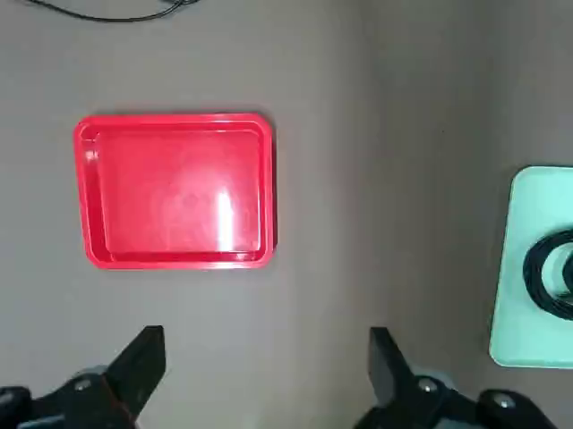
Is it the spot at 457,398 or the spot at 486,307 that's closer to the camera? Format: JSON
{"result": "spot at 457,398"}
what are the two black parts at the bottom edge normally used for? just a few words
gripping and picking things up
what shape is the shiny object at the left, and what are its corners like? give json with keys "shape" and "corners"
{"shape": "rectangle", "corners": "rounded"}
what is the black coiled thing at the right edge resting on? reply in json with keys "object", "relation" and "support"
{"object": "black coil", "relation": "on", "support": "mint green tray"}
